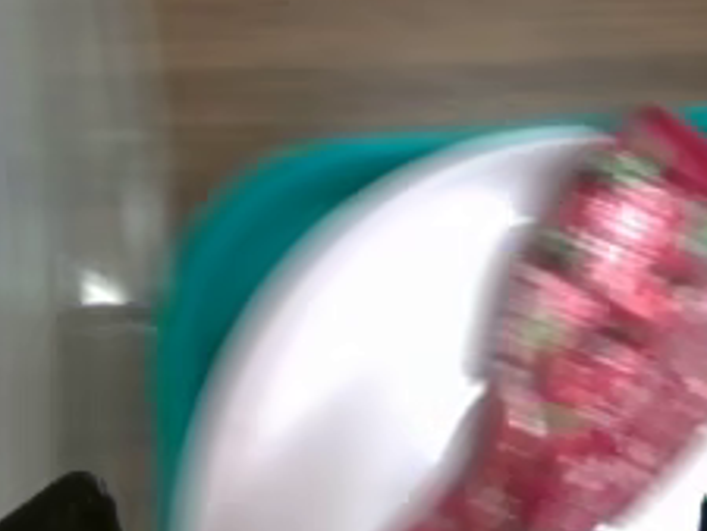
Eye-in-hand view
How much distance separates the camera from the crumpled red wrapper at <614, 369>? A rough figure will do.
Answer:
227 mm
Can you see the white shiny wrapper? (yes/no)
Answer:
no
